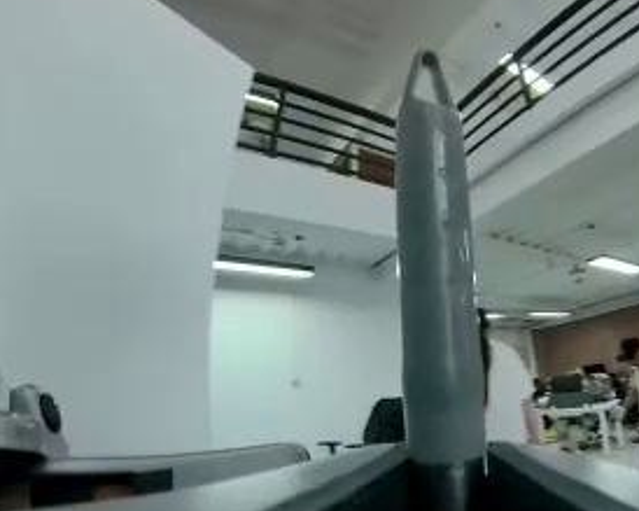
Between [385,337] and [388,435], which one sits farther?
[385,337]

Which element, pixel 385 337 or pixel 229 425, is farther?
pixel 385 337

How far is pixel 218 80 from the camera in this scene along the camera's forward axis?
0.930 metres

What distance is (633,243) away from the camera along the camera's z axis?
312.1 centimetres

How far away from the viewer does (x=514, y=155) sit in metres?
2.069

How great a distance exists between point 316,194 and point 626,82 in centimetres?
219.0

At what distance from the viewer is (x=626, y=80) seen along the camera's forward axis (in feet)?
4.247

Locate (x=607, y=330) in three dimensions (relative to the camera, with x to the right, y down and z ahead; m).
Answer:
(4.873, 1.344, 4.612)

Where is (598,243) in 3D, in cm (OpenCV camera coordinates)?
(317.7, -16.4, 320.4)

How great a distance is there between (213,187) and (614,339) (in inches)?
257.76

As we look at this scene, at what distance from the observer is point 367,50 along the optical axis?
4842mm

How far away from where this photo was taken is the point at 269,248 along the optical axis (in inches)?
137.72

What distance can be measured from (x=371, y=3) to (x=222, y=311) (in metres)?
4.095

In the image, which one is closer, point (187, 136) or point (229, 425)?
point (187, 136)

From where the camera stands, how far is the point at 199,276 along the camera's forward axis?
2.477 feet

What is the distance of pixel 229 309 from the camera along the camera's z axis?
135.19 inches

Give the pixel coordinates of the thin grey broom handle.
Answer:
[434, 246]

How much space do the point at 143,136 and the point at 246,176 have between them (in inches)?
69.26
